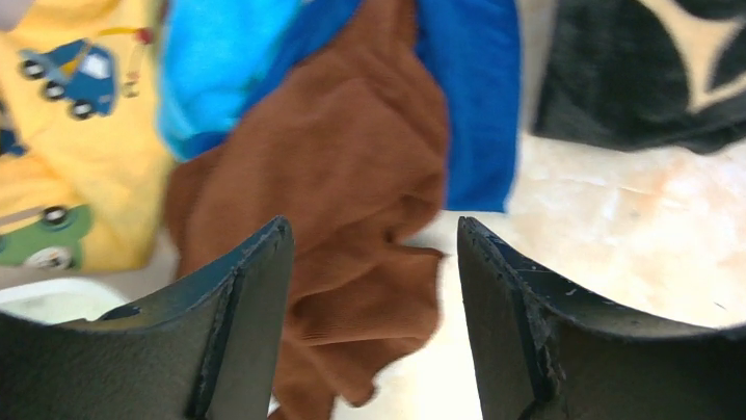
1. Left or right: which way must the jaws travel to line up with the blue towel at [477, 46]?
Right.
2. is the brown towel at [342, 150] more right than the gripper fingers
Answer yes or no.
No.
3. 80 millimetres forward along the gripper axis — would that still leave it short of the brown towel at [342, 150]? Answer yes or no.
Yes.
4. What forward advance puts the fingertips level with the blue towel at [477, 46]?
22.4 centimetres.
